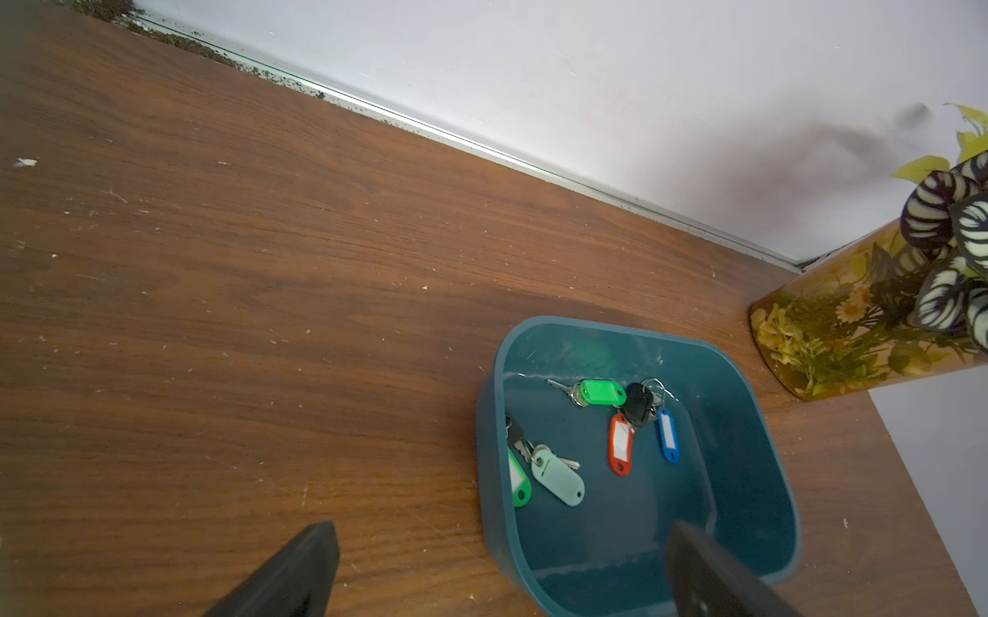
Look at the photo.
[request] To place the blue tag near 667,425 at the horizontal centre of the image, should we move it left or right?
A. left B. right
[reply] A
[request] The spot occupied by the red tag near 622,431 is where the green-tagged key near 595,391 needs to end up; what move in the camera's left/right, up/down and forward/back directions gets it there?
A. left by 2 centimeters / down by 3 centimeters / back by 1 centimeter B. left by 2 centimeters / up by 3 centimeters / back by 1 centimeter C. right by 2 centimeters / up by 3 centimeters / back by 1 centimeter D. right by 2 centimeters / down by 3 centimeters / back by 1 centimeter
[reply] D
